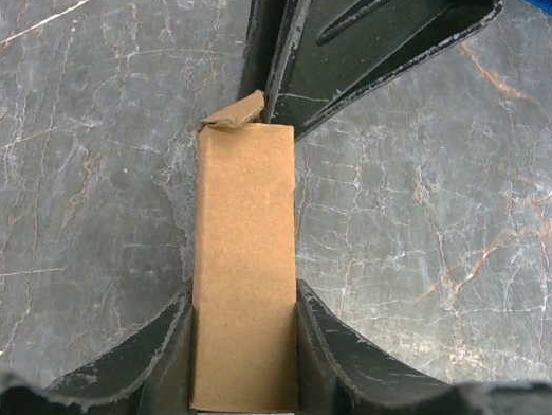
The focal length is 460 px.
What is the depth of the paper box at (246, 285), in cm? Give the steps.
Physical span: about 9.0 cm
Edge pixels: (244, 412), (250, 94)
Span in pixels = sqrt((250 - 244)^2 + (412 - 94)^2) = 318 px
Depth = focal length * physical span / span in pixels = 460 * 9.0 / 318 = 13.0 cm
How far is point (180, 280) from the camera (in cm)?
25.6
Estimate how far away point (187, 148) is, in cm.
28.2
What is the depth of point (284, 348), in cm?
11.4
